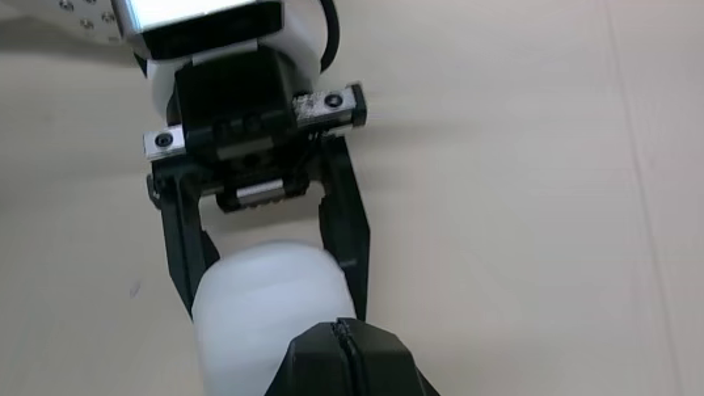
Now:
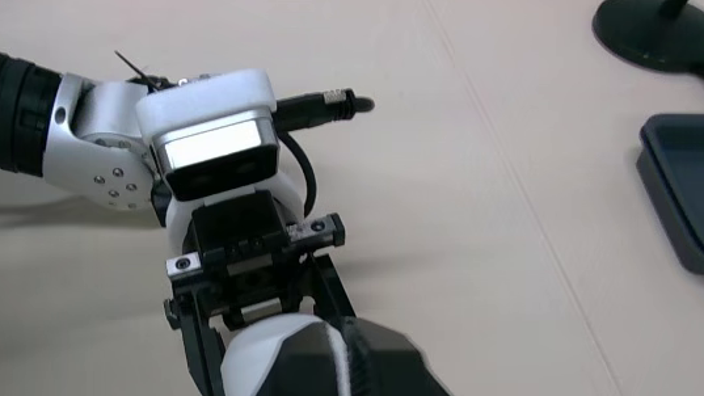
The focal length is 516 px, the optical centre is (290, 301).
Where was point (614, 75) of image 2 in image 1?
out of view
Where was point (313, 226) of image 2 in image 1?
[328, 99]
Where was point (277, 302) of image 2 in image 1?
[279, 185]
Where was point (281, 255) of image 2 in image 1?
[284, 136]
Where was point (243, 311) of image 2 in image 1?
[238, 194]
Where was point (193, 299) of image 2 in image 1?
[176, 186]
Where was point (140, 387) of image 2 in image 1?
[127, 262]
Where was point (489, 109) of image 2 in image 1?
out of view
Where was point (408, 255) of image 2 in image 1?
[444, 117]
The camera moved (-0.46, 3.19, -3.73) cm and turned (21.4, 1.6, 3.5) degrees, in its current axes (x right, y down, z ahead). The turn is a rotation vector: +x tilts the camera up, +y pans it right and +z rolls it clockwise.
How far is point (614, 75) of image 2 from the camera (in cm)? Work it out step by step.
Match in image 1: out of view, so can't triangulate
Depth by eye ≈ 41.2 cm
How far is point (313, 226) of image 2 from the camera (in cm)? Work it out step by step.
Match in image 1: (328, 99)
Lens distortion: small
Corrected for the turn = (328, 99) rotated by (-21.4, -1.6, -3.5) degrees = (305, 300)
Shift in y = 300 - 226 = 74 px
Pixels from centre = 300 - 301 = -1 px
Depth = (focal length · move down - pixels from centre · move ahead) / shift = (516 · 3.19 - (-1) · (-3.73)) / 74 = (1646.04 - 3.73) / 74 = 1642.31 / 74 = 22.2 cm
